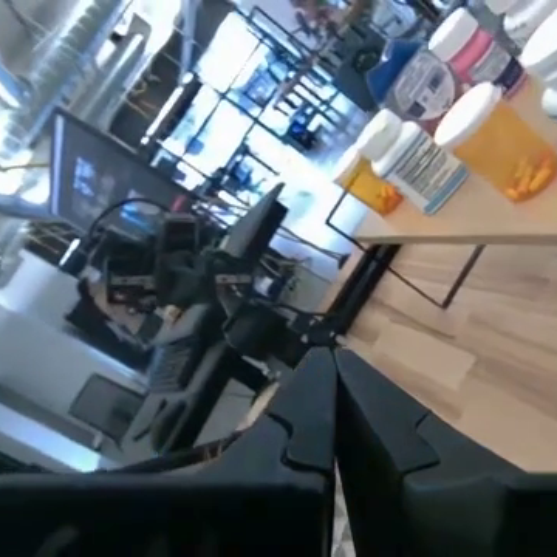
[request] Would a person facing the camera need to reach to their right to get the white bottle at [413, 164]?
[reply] No
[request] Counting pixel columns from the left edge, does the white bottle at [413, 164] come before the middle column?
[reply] No
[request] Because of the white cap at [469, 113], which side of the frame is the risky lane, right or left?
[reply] Right
